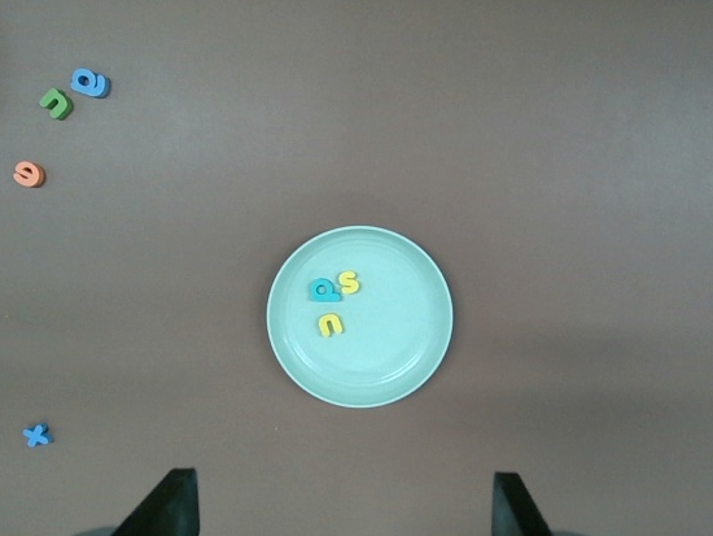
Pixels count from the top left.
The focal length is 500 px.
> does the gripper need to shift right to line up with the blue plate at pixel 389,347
yep
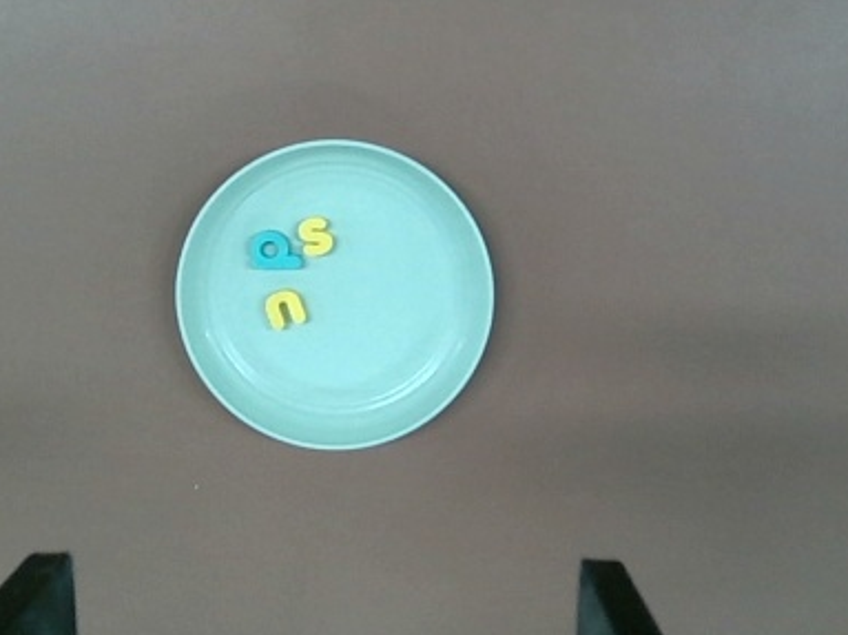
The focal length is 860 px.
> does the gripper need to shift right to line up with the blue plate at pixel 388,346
yep
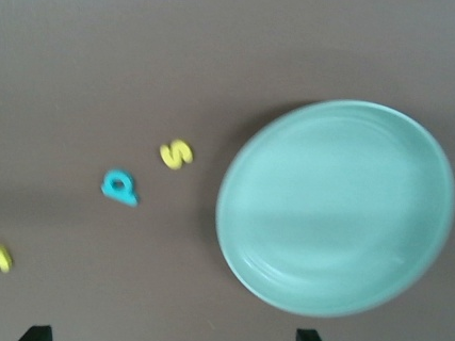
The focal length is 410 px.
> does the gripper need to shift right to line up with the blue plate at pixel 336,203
yep
